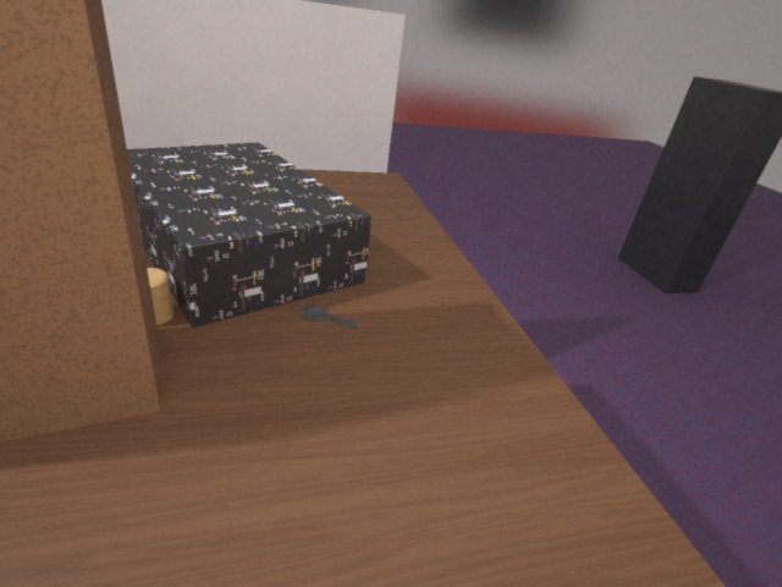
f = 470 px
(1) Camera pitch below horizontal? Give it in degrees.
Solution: 31
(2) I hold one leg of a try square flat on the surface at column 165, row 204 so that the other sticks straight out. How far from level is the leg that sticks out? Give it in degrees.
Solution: 90
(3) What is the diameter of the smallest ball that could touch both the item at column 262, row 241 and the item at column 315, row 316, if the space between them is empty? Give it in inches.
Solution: 0.5
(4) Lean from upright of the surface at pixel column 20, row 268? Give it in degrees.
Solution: 0
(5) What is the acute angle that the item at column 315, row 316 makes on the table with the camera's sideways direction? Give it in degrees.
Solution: 19
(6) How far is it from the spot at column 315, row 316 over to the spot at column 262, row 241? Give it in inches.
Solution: 2.9
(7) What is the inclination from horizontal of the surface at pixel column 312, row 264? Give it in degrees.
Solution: 90
